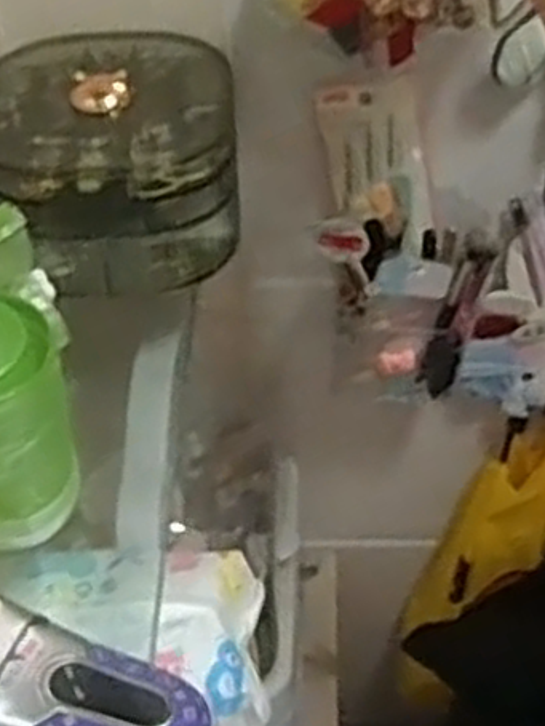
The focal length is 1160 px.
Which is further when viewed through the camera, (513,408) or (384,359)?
(513,408)

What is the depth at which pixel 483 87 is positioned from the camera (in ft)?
2.56

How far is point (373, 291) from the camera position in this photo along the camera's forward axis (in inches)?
30.77

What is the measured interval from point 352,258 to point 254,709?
0.31 meters

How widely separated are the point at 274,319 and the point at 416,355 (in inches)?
5.42

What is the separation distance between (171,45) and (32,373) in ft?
0.96

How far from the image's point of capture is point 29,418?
0.52 metres

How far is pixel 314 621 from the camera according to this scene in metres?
0.96

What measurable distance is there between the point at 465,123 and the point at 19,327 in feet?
1.27

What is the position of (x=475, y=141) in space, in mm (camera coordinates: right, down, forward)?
(135, -145, 802)

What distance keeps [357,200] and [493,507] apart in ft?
0.94

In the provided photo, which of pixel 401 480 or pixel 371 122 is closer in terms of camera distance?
pixel 371 122

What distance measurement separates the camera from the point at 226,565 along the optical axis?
0.66 meters

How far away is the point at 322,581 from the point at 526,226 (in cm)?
34.1

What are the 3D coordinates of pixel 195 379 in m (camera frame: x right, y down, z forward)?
(-0.060, 0.014, 0.913)

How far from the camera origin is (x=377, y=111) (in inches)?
30.32

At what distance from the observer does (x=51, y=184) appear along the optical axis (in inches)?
25.41

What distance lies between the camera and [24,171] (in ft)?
2.12

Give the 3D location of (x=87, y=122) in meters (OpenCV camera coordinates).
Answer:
(-0.107, -0.137, 0.694)

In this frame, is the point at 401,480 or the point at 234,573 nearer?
the point at 234,573

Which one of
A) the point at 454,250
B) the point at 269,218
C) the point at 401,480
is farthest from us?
the point at 401,480

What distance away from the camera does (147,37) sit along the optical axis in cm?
73.8

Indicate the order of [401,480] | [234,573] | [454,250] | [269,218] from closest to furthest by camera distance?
1. [234,573]
2. [454,250]
3. [269,218]
4. [401,480]
